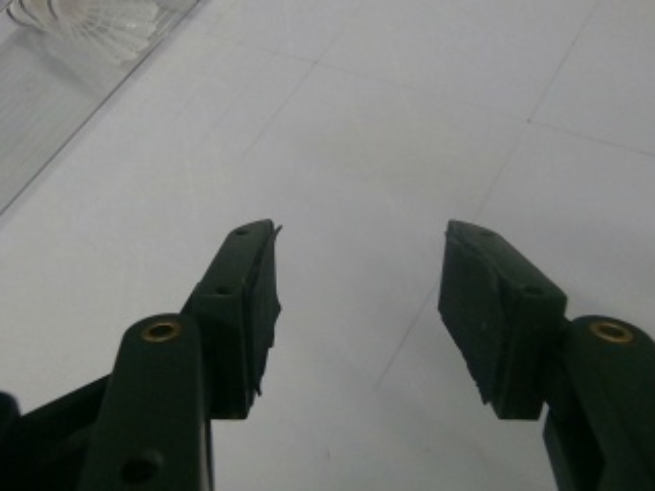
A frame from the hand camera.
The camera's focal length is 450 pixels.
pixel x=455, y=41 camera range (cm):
23.3
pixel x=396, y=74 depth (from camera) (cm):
23.3
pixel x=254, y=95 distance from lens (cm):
25.3
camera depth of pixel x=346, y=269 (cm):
19.0
